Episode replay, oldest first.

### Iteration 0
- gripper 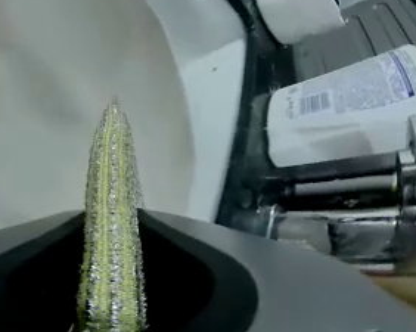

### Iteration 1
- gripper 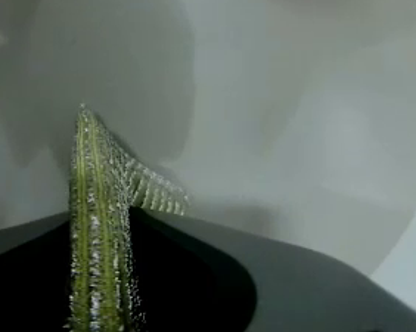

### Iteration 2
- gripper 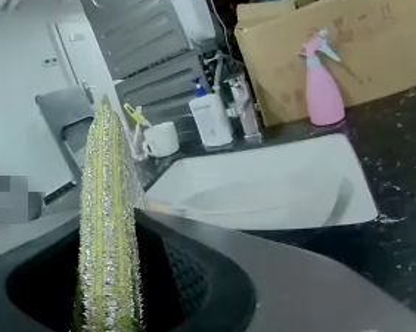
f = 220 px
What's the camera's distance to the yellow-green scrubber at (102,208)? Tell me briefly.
Estimated at 7.4 cm.

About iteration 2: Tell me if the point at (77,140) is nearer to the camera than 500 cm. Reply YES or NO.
YES

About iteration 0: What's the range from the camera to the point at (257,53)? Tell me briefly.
That's 22.8 cm.

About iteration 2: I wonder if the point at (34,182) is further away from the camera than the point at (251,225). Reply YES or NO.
YES

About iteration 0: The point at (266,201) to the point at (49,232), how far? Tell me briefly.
Around 16.7 cm, point to point.

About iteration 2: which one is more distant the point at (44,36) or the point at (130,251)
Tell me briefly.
That's the point at (44,36).

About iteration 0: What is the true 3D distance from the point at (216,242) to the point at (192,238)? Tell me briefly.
About 1.0 cm, straight-line.

